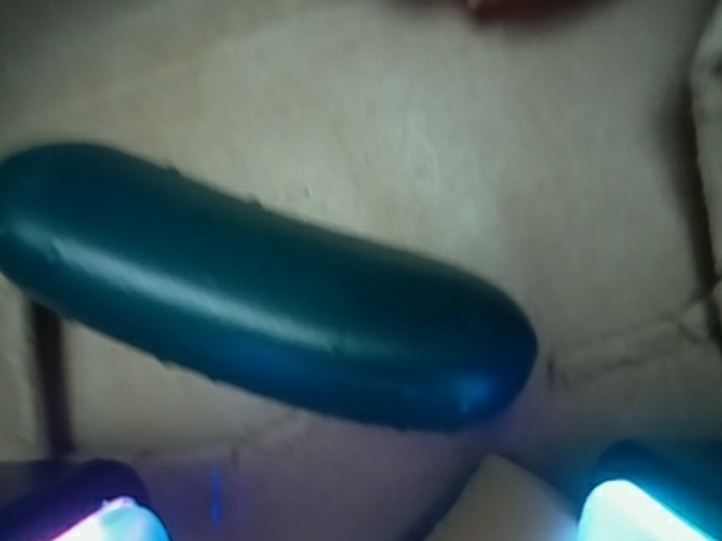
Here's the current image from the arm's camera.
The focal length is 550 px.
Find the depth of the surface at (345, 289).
The depth is 64 mm.
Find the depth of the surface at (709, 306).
The depth is 83 mm.
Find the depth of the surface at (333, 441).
The depth is 84 mm.
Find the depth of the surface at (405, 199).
The depth is 85 mm.
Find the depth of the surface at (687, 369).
The depth is 83 mm.
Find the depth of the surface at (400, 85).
The depth is 86 mm.
